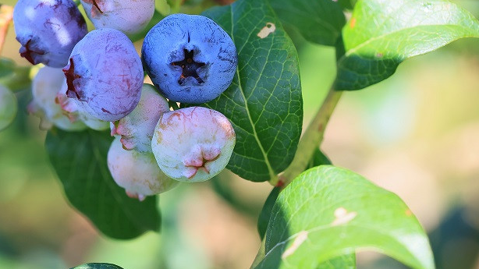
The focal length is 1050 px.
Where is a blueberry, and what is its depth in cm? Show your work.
Location: (189, 58)
Edge pixels: (147, 33), (231, 83)
Apparent span = sqrt((231 - 147)^2 + (83 - 33)^2) = 98 px
Real span ≈ 1.5 cm
Distance = focal length * real span / apparent span = 1050 * 1.5 / 98 = 16.1 cm
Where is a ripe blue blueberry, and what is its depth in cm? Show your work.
Location: (104, 75)
Edge pixels: (100, 29), (110, 121)
Apparent span = sqrt((110 - 100)^2 + (121 - 29)^2) = 93 px
Real span ≈ 1.4 cm
Distance = focal length * real span / apparent span = 1050 * 1.4 / 93 = 15.8 cm
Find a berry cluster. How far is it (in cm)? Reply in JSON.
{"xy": [105, 70], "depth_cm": 15.6}
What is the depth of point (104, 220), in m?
0.218
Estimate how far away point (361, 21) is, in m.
0.179
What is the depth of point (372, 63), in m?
0.176
